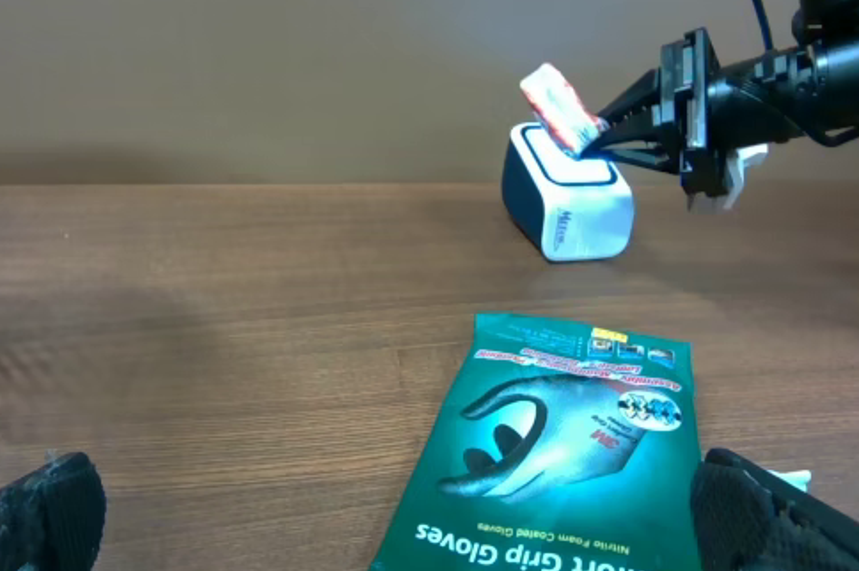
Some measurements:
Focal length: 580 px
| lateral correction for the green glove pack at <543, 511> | right |
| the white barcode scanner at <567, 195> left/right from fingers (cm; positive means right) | 13.6 |
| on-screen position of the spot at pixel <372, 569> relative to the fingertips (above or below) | below |
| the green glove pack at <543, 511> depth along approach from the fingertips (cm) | 11.5 |
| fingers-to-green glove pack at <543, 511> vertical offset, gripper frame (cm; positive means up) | -13.5 |
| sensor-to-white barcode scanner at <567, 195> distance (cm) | 47.7 |
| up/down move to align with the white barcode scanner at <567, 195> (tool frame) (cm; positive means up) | -7.5 |
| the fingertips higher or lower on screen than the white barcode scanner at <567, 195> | lower |
